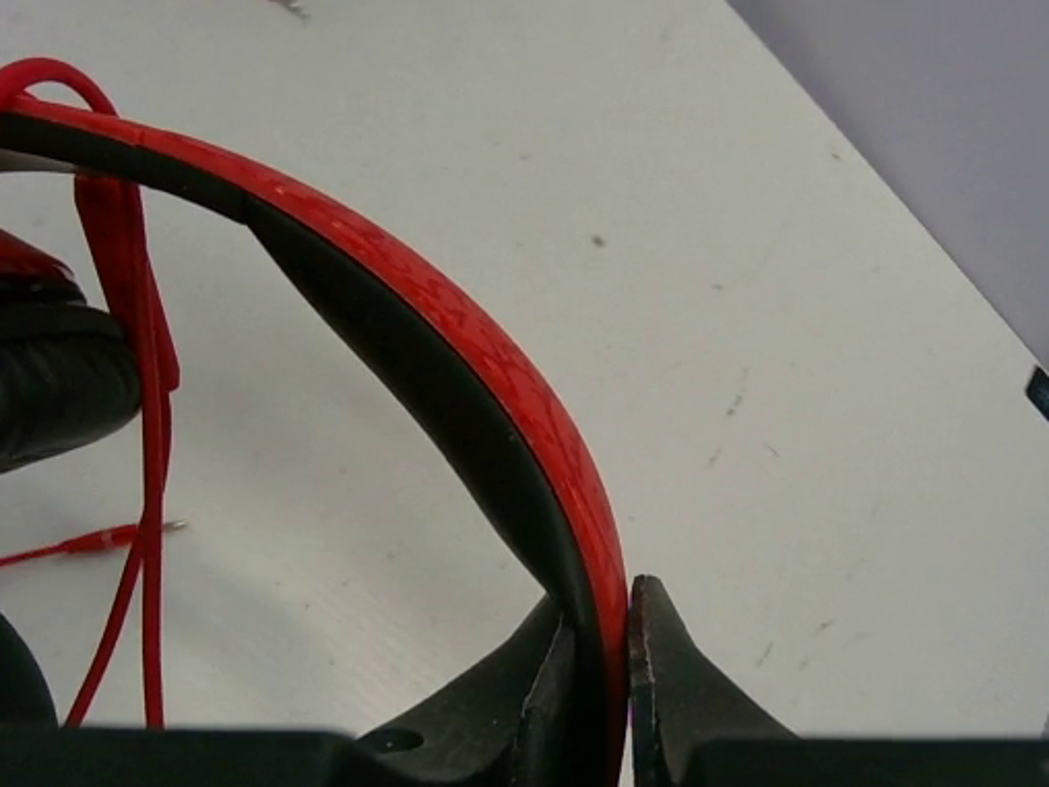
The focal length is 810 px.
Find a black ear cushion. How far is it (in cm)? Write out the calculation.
Location: (58, 362)
Edge pixels: (61, 304), (61, 451)
Apparent size = 451 - 304 = 147 px
True size ≈ 2.5 cm
Depth = focal length × true size / apparent size = 810 × 2.5 / 147 = 13.8 cm
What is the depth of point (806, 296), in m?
0.48
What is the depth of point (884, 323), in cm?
51.1
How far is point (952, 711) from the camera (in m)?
0.46
